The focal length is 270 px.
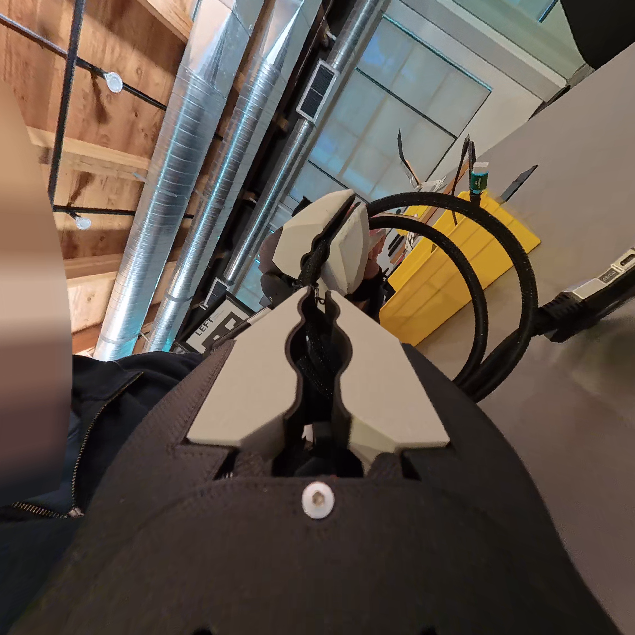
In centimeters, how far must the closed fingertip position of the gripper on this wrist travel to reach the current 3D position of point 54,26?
310.9

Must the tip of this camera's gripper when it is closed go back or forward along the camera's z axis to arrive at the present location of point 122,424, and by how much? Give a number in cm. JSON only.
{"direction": "forward", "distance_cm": 14.7}

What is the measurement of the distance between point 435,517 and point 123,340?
14.284ft

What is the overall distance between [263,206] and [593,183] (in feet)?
15.778

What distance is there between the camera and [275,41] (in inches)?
104.17

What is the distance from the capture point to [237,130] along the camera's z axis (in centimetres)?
298.9

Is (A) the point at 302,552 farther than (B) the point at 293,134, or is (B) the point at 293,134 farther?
(B) the point at 293,134

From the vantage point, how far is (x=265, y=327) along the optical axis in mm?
101

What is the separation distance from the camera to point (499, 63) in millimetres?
3830

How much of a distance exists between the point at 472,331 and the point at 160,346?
493.8cm

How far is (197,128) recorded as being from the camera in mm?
2516

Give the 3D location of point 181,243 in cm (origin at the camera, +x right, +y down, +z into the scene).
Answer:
(-210.8, -114.8, 413.6)

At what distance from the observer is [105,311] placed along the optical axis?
12.607 ft

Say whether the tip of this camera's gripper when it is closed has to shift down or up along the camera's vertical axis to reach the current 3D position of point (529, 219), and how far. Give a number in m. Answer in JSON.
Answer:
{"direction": "up", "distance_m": 0.146}

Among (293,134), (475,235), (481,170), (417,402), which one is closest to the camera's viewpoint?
(417,402)

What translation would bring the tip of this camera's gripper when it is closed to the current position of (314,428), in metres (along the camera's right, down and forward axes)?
(-0.003, 0.083, 0.010)

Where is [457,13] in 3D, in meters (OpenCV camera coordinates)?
(1.889, -4.096, 3.584)

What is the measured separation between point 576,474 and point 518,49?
5.593 m

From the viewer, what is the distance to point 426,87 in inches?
165.08

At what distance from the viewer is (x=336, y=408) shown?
7.3cm

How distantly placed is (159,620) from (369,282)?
186mm

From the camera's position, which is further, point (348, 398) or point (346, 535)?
point (348, 398)

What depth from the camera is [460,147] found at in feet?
14.114

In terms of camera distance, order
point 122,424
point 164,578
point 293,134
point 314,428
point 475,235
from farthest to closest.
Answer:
point 293,134
point 475,235
point 122,424
point 314,428
point 164,578

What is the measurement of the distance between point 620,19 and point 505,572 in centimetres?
138.9

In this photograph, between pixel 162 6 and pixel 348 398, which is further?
pixel 162 6

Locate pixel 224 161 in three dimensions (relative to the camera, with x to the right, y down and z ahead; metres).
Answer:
(-1.091, -1.830, 3.133)
